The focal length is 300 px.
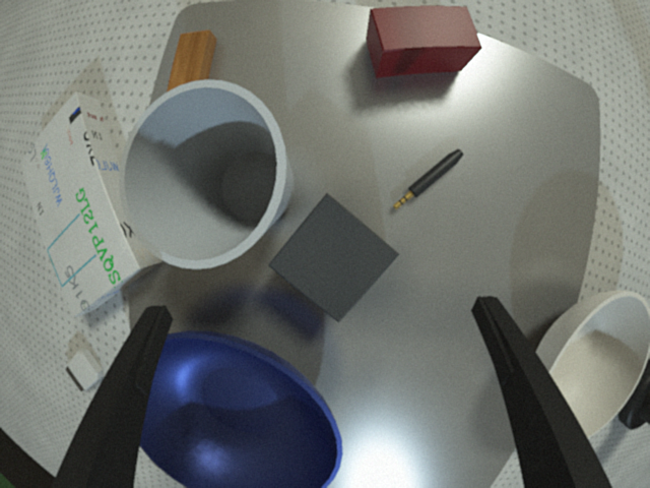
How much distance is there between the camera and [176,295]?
7.41 inches

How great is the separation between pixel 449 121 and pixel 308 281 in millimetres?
127

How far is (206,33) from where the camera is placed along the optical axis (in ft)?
0.495

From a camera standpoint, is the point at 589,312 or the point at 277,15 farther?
the point at 277,15

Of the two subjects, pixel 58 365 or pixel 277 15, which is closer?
pixel 277 15

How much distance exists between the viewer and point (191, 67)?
0.154 meters

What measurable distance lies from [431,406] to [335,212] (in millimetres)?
159

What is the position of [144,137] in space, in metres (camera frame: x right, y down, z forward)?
(-0.070, -0.041, 0.099)

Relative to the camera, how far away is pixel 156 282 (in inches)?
7.40

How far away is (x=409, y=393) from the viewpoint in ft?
0.618

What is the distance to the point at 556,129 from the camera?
0.528ft

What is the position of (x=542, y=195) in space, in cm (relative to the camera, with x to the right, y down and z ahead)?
(14.7, -3.3, 16.7)

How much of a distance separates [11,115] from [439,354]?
1.519 feet

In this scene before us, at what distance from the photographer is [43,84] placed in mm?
175

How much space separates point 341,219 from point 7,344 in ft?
1.415

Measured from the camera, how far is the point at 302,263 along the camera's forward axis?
13.7cm
